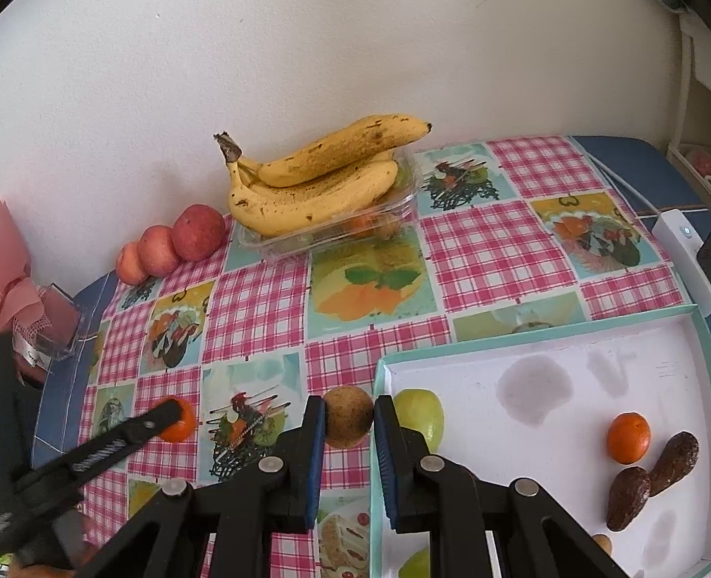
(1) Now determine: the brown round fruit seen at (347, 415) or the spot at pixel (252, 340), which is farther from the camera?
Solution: the spot at pixel (252, 340)
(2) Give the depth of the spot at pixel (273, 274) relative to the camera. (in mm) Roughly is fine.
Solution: around 335 millimeters
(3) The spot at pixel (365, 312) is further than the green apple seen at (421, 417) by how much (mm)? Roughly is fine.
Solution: around 92 millimeters
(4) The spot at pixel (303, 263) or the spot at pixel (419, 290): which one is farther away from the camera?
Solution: the spot at pixel (303, 263)
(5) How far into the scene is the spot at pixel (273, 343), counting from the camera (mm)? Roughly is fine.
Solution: around 278 millimeters
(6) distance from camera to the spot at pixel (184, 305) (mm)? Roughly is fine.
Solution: around 354 millimeters
